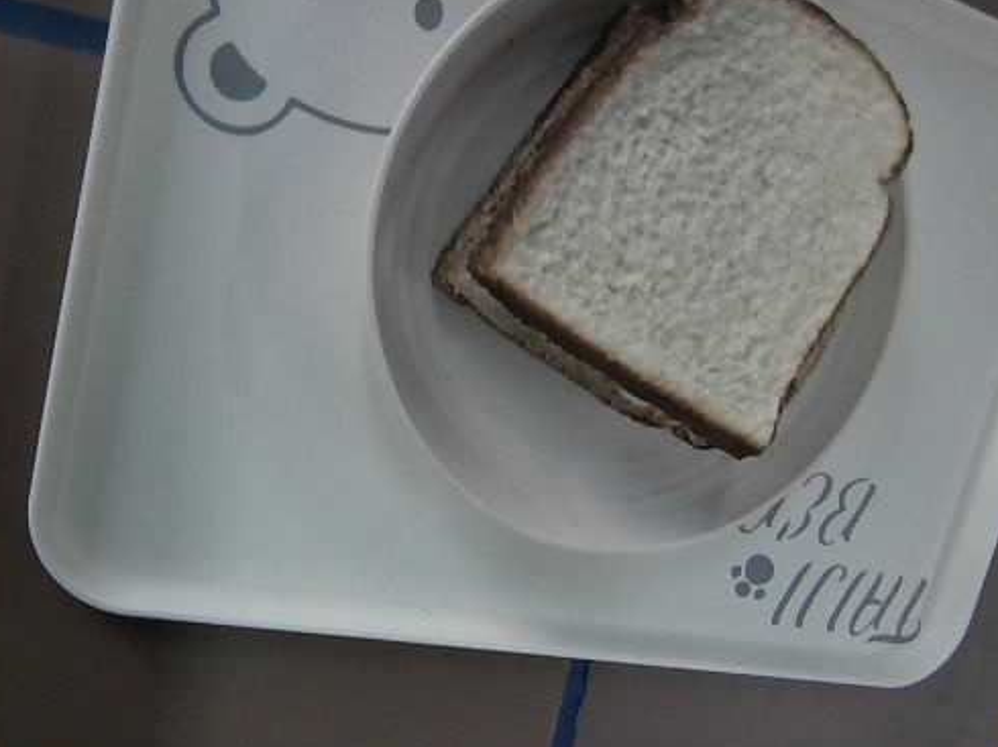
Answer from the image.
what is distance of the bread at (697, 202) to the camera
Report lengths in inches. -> Close to 11.1in.
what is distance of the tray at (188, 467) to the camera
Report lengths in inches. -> Close to 12.1in.
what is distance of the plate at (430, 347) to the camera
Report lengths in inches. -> Close to 12.2in.
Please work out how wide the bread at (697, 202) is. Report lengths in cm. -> Something like 11.2cm.
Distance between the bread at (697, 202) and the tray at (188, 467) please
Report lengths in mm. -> Just about 179mm.
